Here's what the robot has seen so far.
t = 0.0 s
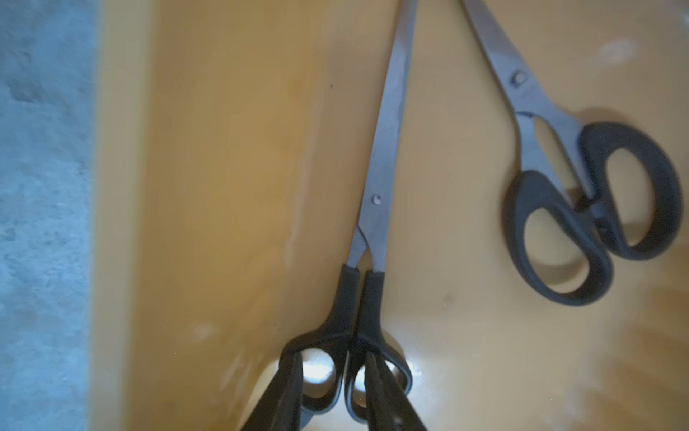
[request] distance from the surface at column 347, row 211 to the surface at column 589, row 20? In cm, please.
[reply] Somewhere around 9.3 centimeters.
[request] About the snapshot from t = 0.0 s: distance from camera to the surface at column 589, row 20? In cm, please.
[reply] The surface at column 589, row 20 sits about 7.4 centimeters away.
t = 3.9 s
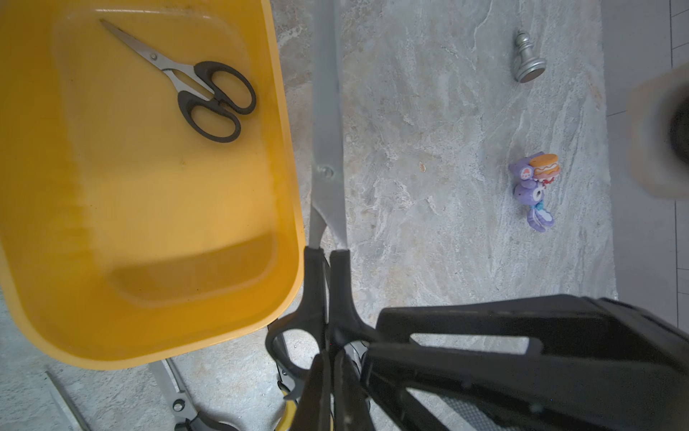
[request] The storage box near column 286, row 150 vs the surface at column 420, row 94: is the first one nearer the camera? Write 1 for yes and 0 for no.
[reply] 1
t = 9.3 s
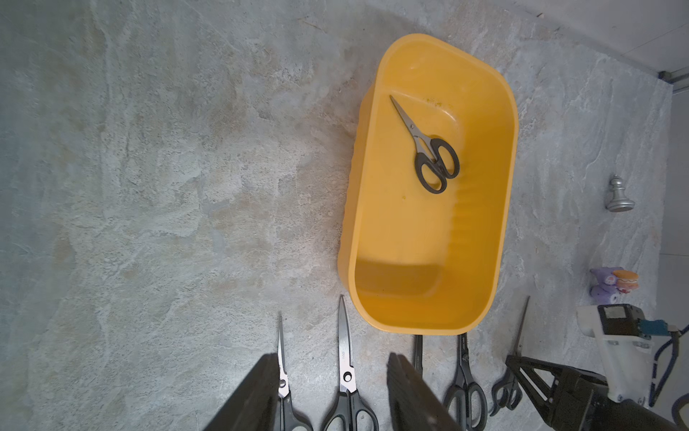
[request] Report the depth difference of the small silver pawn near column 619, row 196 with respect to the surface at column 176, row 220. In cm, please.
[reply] 19.1 centimeters more distance.
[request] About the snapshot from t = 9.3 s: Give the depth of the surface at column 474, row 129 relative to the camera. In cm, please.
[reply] I'd say 28.2 centimeters.
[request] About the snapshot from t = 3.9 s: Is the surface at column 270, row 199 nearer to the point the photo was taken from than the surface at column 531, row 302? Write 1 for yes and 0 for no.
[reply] 0
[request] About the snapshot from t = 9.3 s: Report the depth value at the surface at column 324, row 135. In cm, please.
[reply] 24.5 centimeters, roughly.
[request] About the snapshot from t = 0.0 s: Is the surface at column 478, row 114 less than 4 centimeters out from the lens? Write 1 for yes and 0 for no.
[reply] 0
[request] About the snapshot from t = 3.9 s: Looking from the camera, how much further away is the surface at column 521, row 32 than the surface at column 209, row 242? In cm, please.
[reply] Around 8.9 centimeters, I think.
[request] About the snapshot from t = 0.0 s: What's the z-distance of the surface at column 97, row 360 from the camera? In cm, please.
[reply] Roughly 9.9 centimeters.
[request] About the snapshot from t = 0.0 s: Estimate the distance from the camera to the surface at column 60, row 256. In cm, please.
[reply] Around 9.2 centimeters.
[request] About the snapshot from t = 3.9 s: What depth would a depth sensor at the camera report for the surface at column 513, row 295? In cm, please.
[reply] Roughly 33.2 centimeters from the viewpoint.
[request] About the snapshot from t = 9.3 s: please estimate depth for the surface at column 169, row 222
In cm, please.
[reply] Maybe 20.6 centimeters.
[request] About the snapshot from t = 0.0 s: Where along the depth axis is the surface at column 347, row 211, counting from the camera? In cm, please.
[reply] Roughly 8.9 centimeters from the viewpoint.
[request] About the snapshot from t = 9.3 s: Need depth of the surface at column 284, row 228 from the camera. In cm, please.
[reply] Around 23.6 centimeters.
